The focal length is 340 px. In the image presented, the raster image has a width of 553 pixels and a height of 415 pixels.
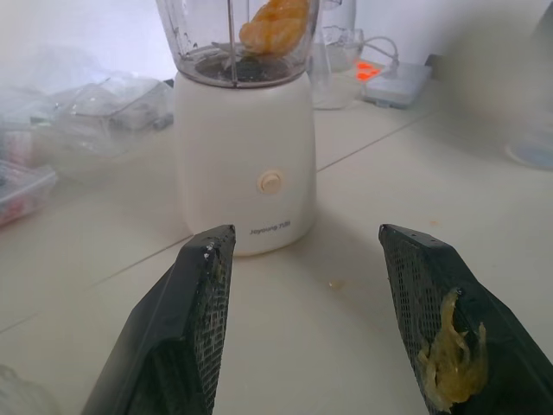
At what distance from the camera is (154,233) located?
0.328 metres

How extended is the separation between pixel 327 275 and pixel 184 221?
15.0cm

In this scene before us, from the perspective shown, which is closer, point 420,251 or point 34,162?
point 420,251

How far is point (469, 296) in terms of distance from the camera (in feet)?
0.206

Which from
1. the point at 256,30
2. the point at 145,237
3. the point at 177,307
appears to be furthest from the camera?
the point at 145,237

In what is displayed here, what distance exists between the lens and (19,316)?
9.92 inches

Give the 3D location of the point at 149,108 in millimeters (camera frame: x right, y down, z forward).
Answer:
(-195, -156, 526)

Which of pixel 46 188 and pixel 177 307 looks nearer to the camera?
pixel 177 307

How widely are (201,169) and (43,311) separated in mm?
162

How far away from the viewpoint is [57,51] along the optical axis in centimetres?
51.2

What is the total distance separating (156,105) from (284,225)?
34.9cm

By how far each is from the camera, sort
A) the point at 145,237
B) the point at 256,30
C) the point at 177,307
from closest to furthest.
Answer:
1. the point at 177,307
2. the point at 256,30
3. the point at 145,237

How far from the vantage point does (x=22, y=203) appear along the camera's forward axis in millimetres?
346

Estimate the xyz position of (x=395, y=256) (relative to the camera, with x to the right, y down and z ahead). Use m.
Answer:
(0.032, 0.013, 0.091)

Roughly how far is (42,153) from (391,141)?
0.473 metres

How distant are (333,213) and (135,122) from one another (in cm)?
33.7

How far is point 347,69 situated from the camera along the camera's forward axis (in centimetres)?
72.7

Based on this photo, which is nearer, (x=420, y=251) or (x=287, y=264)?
(x=420, y=251)

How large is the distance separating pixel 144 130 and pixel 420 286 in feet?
1.659

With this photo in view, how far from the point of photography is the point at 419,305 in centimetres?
7.5

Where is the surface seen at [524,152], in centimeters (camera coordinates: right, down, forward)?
(32.9, -7.4, 44.4)

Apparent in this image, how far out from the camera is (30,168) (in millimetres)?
406

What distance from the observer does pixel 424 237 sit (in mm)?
84
